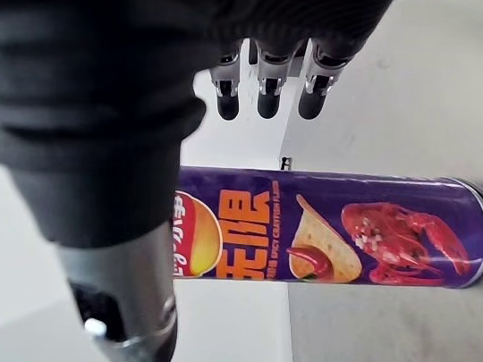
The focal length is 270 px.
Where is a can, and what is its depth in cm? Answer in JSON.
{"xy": [247, 223], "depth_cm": 12.4}
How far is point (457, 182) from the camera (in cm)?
15.5
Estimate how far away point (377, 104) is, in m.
0.298
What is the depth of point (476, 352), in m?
0.160
